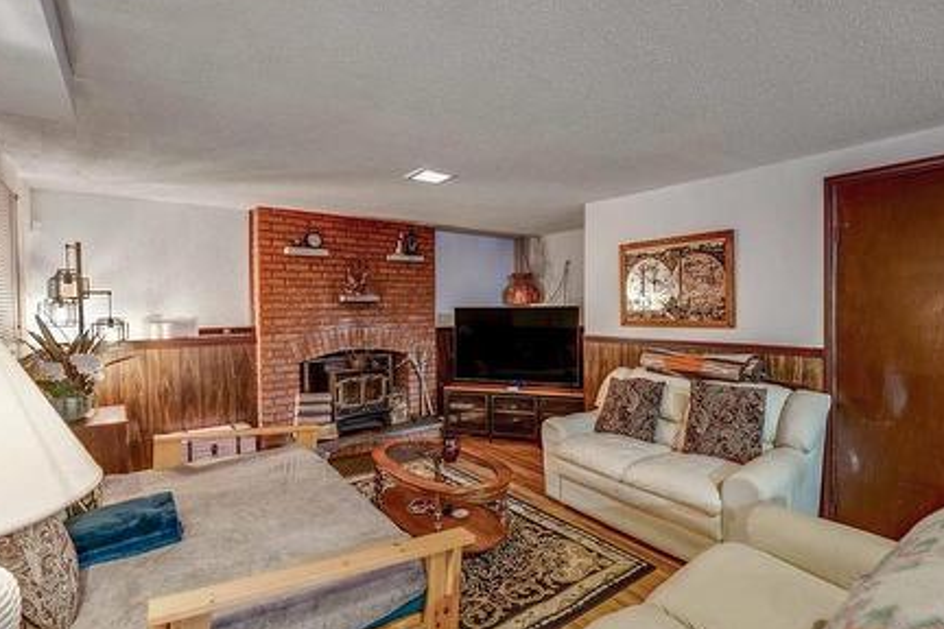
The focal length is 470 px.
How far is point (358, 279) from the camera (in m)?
4.605
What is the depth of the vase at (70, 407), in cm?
259.2
